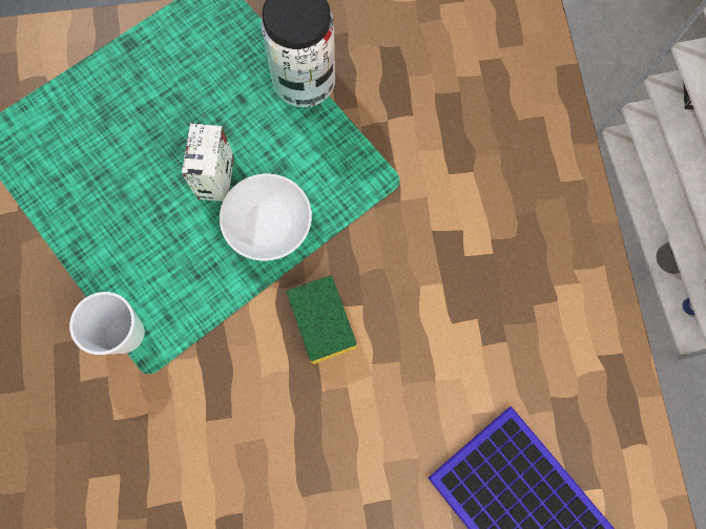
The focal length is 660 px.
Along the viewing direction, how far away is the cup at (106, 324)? 32.0in
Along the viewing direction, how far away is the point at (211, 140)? 31.0in
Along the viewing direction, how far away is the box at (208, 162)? 30.7in
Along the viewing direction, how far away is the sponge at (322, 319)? 30.9in
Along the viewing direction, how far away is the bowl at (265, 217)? 33.5in
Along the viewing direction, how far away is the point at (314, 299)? 31.1in
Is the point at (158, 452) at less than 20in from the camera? No
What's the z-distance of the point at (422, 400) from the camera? 31.5in
